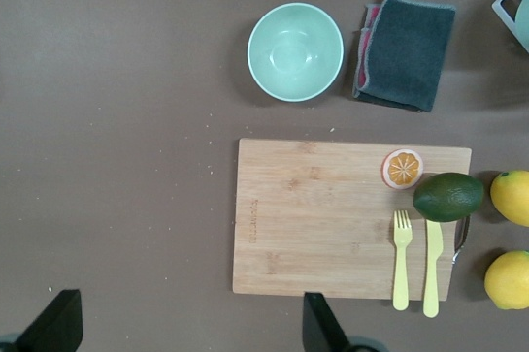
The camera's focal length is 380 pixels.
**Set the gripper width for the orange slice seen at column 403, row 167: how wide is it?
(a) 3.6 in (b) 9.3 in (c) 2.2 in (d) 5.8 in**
c

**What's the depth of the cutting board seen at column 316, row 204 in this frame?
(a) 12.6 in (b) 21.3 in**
b

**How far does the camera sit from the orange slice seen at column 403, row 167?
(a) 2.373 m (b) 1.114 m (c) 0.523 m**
c

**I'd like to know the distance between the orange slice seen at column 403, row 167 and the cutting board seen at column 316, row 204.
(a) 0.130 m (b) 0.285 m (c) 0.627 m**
a

